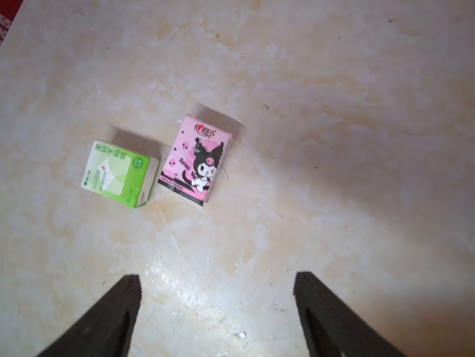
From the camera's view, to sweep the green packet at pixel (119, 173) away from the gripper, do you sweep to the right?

no

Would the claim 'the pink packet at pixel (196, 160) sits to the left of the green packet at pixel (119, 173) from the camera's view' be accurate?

no

